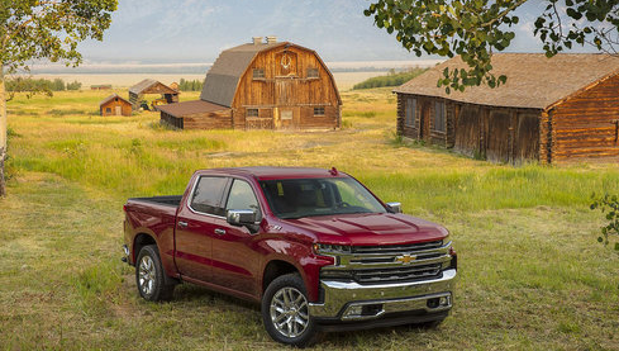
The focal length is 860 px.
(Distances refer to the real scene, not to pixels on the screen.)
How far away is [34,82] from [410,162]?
710 inches

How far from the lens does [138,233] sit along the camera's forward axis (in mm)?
12227

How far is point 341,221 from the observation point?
9.57m

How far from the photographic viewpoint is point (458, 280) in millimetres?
12820

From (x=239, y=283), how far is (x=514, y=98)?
2898cm

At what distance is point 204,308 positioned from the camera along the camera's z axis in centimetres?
1138

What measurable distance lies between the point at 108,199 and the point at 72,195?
1570mm

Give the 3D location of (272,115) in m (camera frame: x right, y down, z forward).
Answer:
(-2.73, -4.42, 63.84)

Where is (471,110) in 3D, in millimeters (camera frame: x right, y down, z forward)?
(7953, -3168, 42215)

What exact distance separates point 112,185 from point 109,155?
19.3ft

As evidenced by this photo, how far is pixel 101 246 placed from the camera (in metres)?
16.8

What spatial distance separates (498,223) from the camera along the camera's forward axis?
19.5 meters

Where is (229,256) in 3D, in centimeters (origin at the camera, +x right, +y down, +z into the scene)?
(-95, 96, 1021)

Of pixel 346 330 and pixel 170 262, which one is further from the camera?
pixel 170 262

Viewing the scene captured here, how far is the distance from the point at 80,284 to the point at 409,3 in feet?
25.2

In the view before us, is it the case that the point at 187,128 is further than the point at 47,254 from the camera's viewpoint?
Yes

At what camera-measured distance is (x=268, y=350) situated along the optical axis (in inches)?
357

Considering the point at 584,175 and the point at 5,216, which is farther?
the point at 584,175

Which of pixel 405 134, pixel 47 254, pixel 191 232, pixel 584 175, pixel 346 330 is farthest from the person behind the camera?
pixel 405 134

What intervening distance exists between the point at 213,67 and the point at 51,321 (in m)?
61.8

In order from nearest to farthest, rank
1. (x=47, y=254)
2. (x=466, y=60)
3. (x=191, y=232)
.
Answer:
1. (x=466, y=60)
2. (x=191, y=232)
3. (x=47, y=254)

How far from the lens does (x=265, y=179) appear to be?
406 inches

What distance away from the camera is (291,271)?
962 cm
